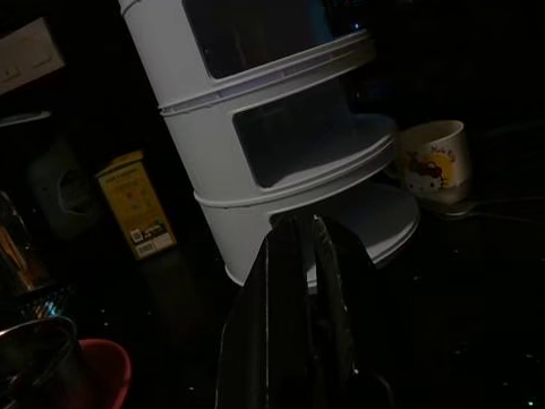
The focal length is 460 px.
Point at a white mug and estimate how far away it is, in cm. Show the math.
Pixel: (433, 161)
Edge pixels: (434, 121), (434, 201)
Size in pixels = 201 - 121 = 80 px
Physical size ≈ 9.8 cm
Distance from the camera = focal length · physical size / size in pixels = 460 · 9.8 / 80 = 56.4 cm
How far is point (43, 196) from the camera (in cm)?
59.3
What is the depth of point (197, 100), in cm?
42.0
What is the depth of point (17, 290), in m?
0.60
